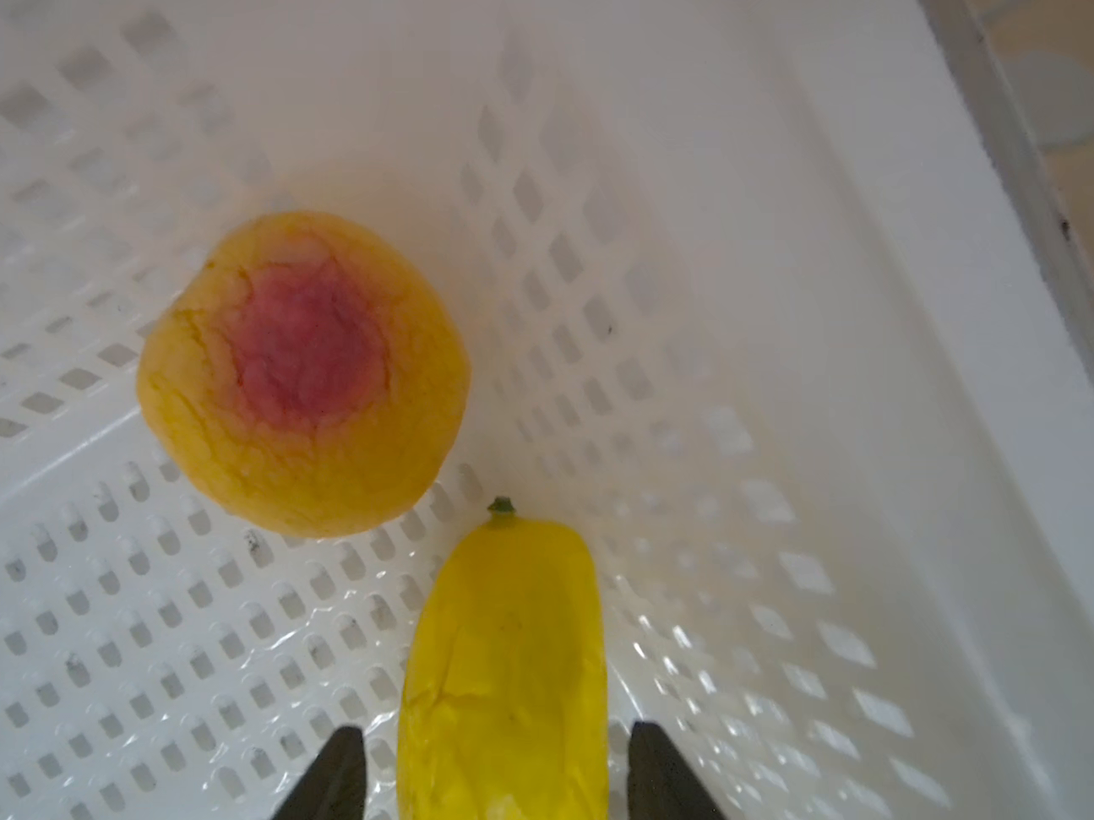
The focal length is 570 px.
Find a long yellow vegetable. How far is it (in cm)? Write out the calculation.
Position in the image: (503, 725)
Opposite edges: (400, 727), (606, 727)
Apparent span = 606 − 400 = 206 px
Physical span ≈ 4.2 cm
Depth = focal length × physical span ÷ apparent span = 570 × 4.2 ÷ 206 = 11.6 cm
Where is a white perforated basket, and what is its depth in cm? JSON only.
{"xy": [13, 679], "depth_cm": 15.2}
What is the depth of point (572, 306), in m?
0.09
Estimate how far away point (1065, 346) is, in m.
0.17
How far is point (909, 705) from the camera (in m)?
0.07
